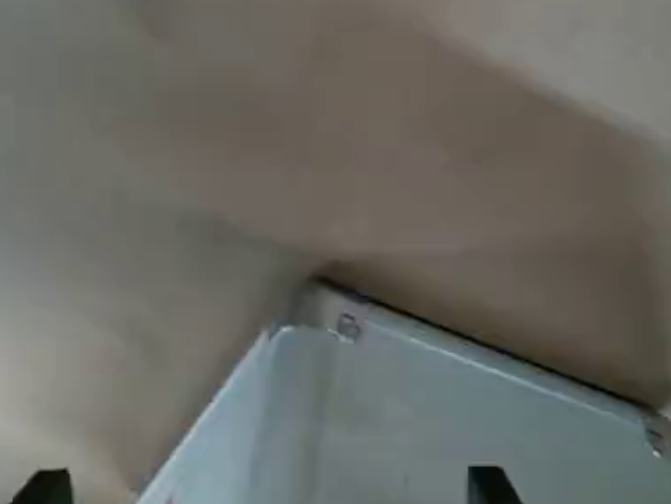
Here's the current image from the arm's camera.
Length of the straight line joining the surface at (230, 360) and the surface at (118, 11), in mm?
149 millimeters.
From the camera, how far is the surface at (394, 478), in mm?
189 millimeters.
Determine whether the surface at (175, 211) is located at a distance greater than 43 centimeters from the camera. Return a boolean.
False
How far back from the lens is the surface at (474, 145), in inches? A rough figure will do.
7 inches.
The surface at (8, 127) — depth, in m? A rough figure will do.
0.19 meters.
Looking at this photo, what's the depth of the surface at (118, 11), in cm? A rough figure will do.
16 centimeters.
